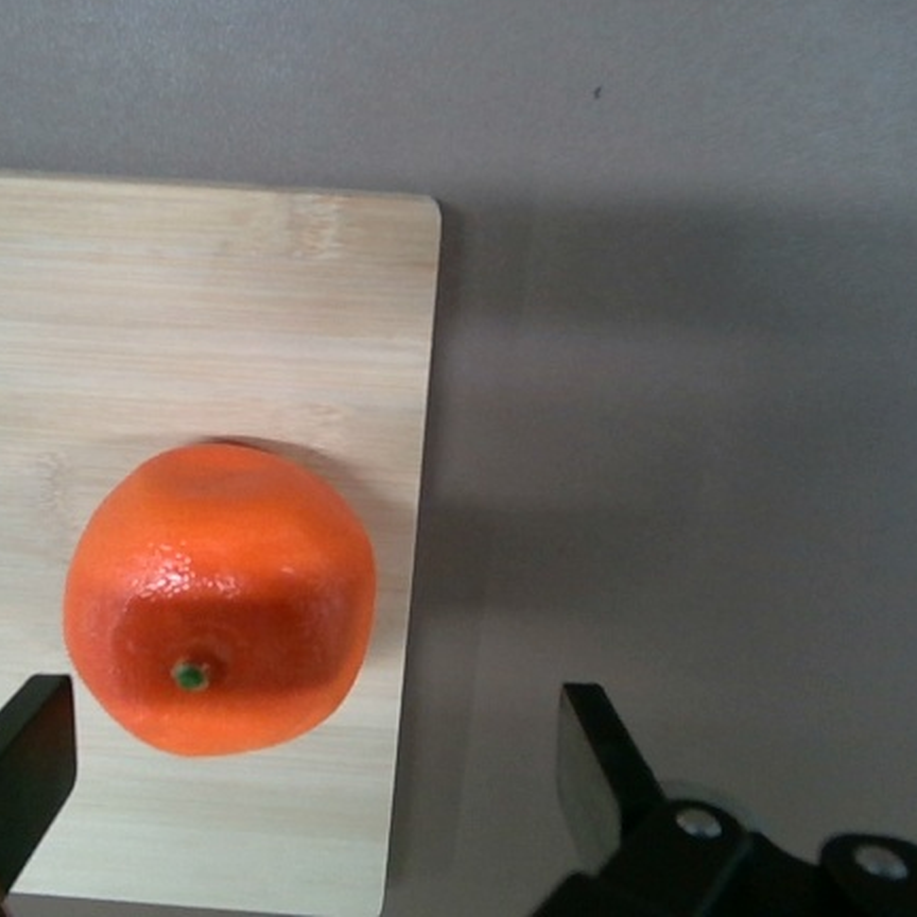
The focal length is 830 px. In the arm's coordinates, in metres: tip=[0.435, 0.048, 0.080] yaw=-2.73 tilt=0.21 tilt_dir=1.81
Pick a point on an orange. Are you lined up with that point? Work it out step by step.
Orange: pixel (219, 593)
Going straight down, the gripper lands at: (328, 653)
Error right in the image ≈ -0.022 m
Error up in the image ≈ 0.019 m
Image right, in the arm's axes = (cos(yaw), sin(yaw)) = (cos(-2.73), sin(-2.73)) = (-0.916, -0.400)
Image up, in the arm's axes = (-sin(yaw), cos(yaw)) = (0.400, -0.916)
Move = error right * image right + error up * image up = -0.022 * (-0.916, -0.400) + 0.019 * (0.400, -0.916) = (0.028, -0.009) m
Target = tip + move = (0.435, 0.048) + (0.028, -0.009) = (0.463, 0.039) m
Distance to move = sqrt(0.028^2 + (-0.009)^2) = 0.029 m
Lined up (within 0.02 m)? 0.029 >= 0.02, so no
